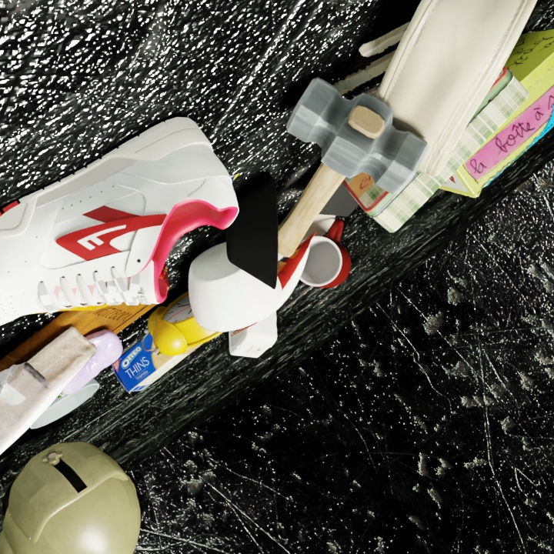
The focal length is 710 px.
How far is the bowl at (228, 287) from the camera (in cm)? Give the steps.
Edges: (192, 260), (263, 320)
Real size ≈ 11.2 cm
Apparent size = √((263 − 192)² + (320 − 260)²) = 93 px
Depth = focal length × real size / apparent size = 710 × 11.2 / 93 = 85.5 cm
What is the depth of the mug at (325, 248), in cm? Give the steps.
Edges: (326, 217), (325, 288)
Real size ≈ 10.6 cm
Apparent size = √((326 − 325)² + (288 − 217)²) = 71 px
Depth = focal length × real size / apparent size = 710 × 10.6 / 71 = 106.0 cm
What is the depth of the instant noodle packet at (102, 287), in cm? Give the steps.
Edges: (36, 294), (168, 282)
Real size ≈ 12.2 cm
Apparent size = √((168 − 36)² + (294 − 282)²) = 133 px
Depth = focal length × real size / apparent size = 710 × 12.2 / 133 = 65.1 cm
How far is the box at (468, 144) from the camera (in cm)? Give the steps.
Edges: (363, 210), (528, 93)
Real size ≈ 22.5 cm
Apparent size = √((528 − 363)² + (210 − 93)²) = 202 px
Depth = focal length × real size / apparent size = 710 × 22.5 / 202 = 79.1 cm
